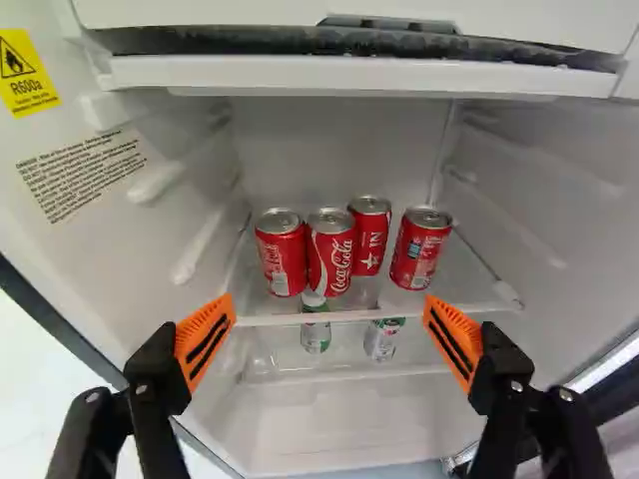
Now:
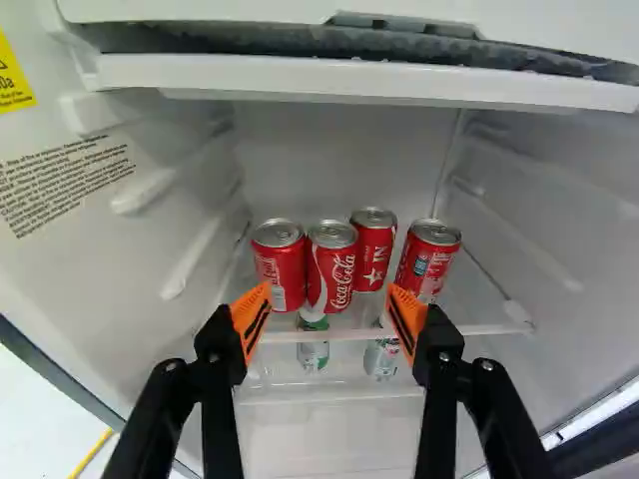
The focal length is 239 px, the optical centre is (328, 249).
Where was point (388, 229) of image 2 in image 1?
[383, 214]
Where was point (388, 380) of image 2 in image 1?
[387, 360]
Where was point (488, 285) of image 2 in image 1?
[481, 268]
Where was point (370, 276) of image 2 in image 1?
[368, 261]
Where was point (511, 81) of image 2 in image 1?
[491, 72]
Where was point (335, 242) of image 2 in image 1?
[334, 228]
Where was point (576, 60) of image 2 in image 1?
[551, 50]
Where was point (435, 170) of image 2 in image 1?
[430, 158]
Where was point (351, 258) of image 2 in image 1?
[349, 243]
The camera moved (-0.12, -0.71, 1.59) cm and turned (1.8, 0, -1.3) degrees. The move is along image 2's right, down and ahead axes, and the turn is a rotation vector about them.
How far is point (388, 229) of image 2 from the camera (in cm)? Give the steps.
Match in image 1: (383, 214)
Lens distortion: small
Corrected for the turn = (383, 214) rotated by (-1.8, 0, 1.3) degrees = (383, 223)
Disparity in y = 223 − 229 = -6 px, too small to triangulate
Estimated depth ≈ 27.4 cm
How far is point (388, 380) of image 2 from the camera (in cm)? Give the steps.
Match in image 1: (387, 360)
Lens distortion: small
Corrected for the turn = (387, 360) rotated by (-1.8, 0, 1.3) degrees = (385, 371)
Disparity in y = 371 − 380 = -9 px, too small to triangulate
Estimated depth ≈ 40.1 cm
